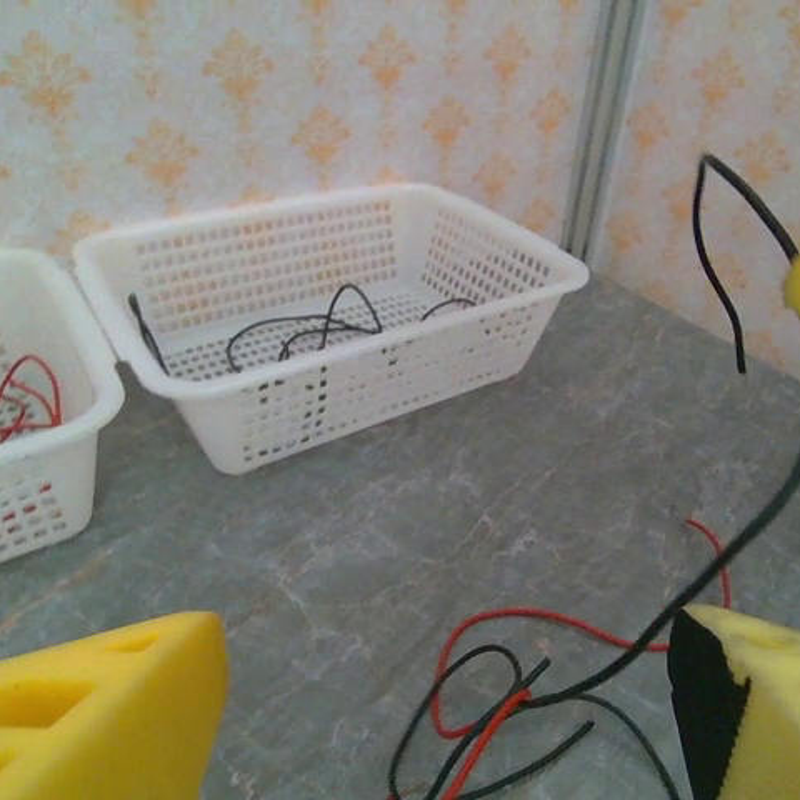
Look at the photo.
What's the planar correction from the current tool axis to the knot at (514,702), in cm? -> right: 3.9 cm, down: 21.0 cm
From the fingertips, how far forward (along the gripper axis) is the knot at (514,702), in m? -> 0.163 m
